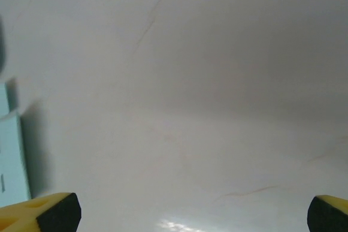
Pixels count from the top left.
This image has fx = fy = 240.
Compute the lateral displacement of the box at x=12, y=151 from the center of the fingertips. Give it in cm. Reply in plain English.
About 20.5cm left.
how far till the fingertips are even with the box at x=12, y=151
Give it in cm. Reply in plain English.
About 15.0cm, forward only.
